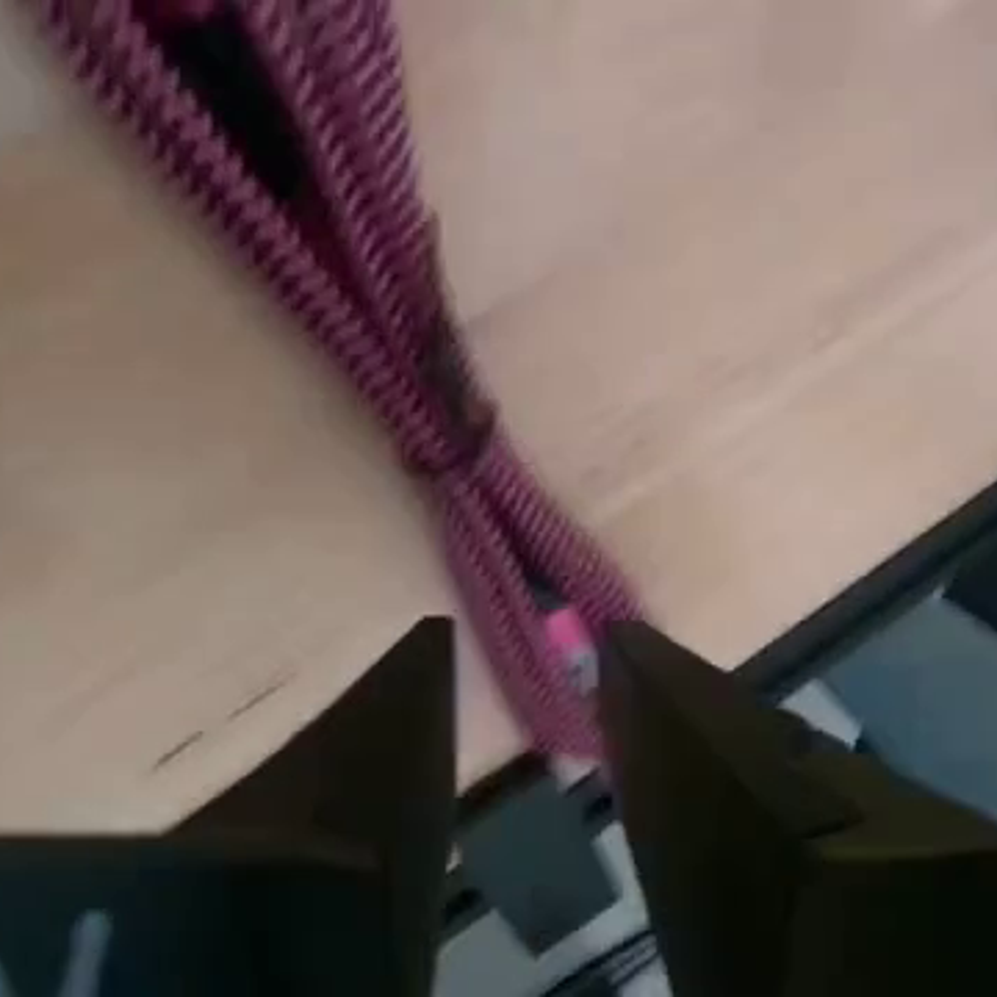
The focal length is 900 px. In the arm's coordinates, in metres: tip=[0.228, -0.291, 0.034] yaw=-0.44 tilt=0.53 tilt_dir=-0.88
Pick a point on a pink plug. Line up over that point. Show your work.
Pink plug: pixel (563, 652)
Where the gripper would land: (414, 526)
Error right in the picture ~ 0.023 m
Error up in the picture ~ -0.028 m
Picture right, in the arm's axes = (cos(yaw), sin(yaw)) = (cos(-0.44), sin(-0.44)) = (0.905, -0.426)
Picture up, in the arm's axes = (-sin(yaw), cos(yaw)) = (0.426, 0.905)
Move = error right * picture right + error up * picture up = 0.023 * (0.905, -0.426) + (-0.028) * (0.426, 0.905) = (0.009, -0.035) m
Goal = tip + move = (0.228, -0.291) + (0.009, -0.035) = (0.237, -0.326) m
Distance to move = sqrt(0.009**2 + (-0.035)**2) = 0.036 m
Lined up to begin with (within 0.02 m)? 0.036 >= 0.02, so no
